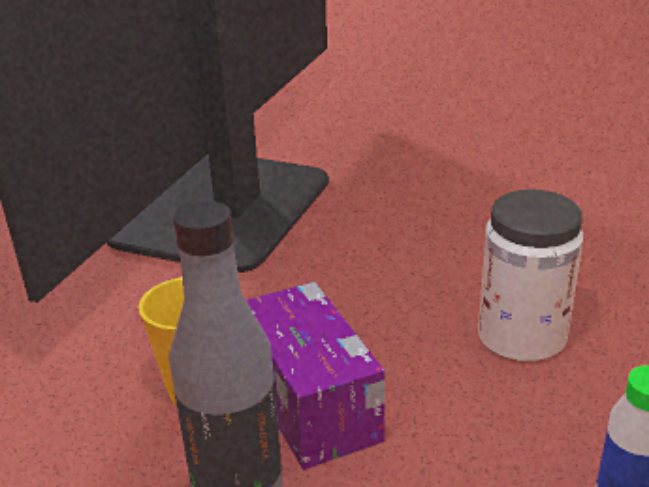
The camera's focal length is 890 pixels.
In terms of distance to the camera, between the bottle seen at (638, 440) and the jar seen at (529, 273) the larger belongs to the jar.
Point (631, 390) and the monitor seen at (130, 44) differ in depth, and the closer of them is point (631, 390).
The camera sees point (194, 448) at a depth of 53.8 centimetres.
